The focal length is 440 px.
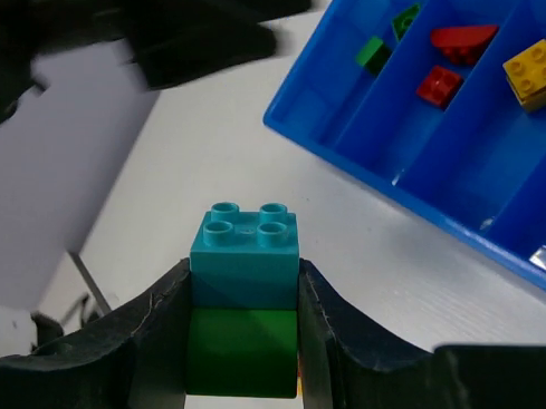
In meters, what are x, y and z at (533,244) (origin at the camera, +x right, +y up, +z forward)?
(0.197, -0.031, 0.335)

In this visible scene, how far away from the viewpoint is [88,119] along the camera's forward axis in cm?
81.2

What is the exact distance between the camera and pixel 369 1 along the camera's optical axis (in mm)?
465

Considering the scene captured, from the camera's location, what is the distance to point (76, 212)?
2.813 ft

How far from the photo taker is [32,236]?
82.6 centimetres

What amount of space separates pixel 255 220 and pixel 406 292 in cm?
28.8

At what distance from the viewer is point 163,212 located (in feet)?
2.290

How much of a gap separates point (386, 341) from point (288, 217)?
72mm

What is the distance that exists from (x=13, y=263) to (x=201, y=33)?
774mm

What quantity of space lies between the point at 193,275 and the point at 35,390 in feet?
0.263

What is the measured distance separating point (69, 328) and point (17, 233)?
20.7 cm

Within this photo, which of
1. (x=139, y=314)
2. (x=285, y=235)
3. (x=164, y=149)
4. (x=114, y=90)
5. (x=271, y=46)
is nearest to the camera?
(x=139, y=314)

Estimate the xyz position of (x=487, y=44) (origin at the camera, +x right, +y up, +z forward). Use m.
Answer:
(0.184, 0.138, 0.382)

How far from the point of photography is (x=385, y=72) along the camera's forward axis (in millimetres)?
411

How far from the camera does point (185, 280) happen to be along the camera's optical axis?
0.122m

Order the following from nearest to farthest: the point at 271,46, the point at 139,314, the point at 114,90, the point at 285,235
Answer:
the point at 139,314 → the point at 285,235 → the point at 271,46 → the point at 114,90

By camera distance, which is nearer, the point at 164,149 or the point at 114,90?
the point at 164,149

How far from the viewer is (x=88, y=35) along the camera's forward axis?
273 millimetres

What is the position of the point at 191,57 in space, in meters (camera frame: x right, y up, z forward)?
(-0.046, 0.082, 0.245)

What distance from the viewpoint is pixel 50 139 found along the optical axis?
2.572 feet

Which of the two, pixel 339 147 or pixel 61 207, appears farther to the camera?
pixel 61 207

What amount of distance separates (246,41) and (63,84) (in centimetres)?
65.0
